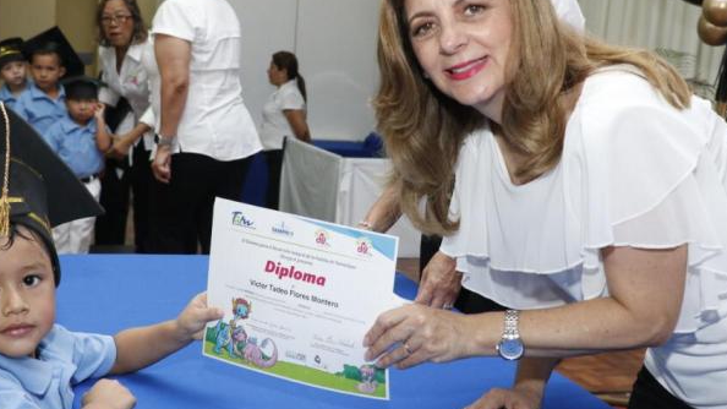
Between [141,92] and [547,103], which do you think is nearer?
[547,103]

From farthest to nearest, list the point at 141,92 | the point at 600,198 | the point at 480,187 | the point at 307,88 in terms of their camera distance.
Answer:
the point at 307,88
the point at 141,92
the point at 480,187
the point at 600,198

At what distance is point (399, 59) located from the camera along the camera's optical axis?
1.60 meters

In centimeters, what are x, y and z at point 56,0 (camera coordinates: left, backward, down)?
(289, -965, -192)

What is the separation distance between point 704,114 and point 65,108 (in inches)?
171

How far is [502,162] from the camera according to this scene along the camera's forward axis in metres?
1.51

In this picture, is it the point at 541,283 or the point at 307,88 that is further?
the point at 307,88

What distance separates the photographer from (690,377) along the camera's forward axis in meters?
1.54

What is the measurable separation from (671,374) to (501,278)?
29 centimetres

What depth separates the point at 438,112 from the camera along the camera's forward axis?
165 cm

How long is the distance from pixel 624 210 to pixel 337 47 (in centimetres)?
796

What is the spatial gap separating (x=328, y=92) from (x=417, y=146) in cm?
759

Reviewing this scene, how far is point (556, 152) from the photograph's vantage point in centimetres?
139

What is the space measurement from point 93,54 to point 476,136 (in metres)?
8.63

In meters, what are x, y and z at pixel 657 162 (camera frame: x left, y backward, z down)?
(-0.36, -1.29, -0.05)

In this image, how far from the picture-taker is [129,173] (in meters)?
5.82

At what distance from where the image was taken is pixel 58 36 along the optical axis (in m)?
5.43

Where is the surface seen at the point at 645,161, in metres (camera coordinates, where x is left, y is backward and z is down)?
(-0.35, -1.28, -0.05)

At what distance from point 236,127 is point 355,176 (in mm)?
1546

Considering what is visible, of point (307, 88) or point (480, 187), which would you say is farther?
point (307, 88)

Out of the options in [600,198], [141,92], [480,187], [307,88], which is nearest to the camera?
[600,198]

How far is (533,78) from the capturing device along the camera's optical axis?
4.55 feet

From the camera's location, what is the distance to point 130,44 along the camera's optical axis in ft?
18.3
